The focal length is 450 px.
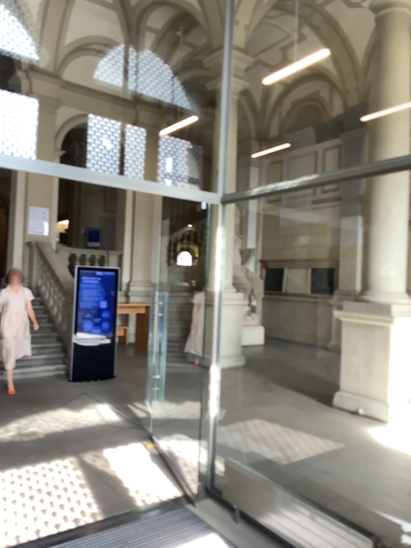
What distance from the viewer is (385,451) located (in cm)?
441

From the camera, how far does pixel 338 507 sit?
334 centimetres

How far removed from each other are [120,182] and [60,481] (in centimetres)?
237

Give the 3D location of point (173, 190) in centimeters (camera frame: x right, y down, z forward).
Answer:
(-24, -59, 341)

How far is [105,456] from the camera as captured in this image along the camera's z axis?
4.03 metres

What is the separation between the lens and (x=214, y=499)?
3393 millimetres

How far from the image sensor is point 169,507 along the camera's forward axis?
3.23 metres

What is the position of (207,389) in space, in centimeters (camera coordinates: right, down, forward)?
(2, 97, 357)

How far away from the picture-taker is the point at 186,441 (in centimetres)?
452

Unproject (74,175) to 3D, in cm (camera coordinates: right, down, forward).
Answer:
(-84, -60, 289)

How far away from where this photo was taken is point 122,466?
12.6 feet

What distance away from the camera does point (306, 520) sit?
2521 millimetres

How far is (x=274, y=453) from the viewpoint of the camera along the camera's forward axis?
4293 millimetres

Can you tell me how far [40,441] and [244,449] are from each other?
197 cm
